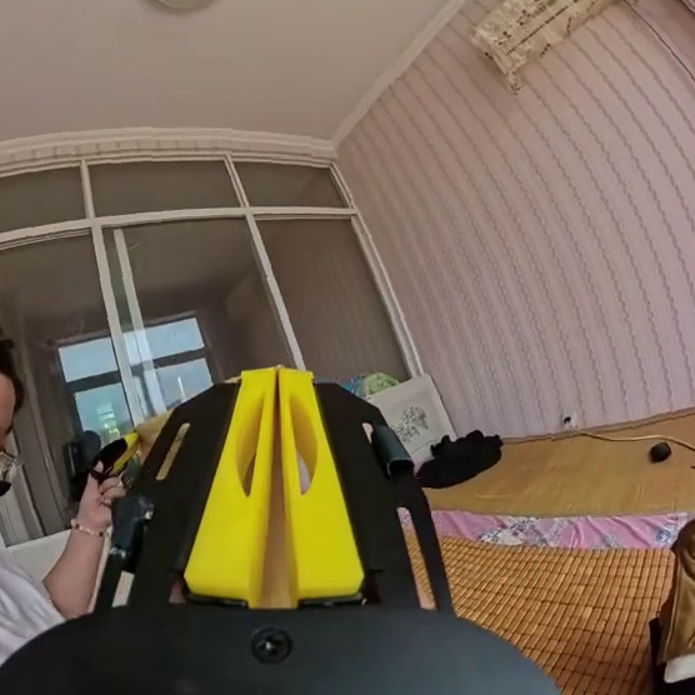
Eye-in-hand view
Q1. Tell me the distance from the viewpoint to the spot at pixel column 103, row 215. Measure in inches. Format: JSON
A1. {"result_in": 63.0}

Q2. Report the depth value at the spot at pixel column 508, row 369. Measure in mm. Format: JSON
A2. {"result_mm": 1856}

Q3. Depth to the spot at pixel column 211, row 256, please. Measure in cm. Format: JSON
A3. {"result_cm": 203.4}

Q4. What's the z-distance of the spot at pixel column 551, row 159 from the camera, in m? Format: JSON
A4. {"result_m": 1.456}

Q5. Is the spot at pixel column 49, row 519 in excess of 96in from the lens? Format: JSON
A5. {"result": false}

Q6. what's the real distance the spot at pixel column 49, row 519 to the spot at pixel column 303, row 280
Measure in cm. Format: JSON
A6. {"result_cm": 210.1}

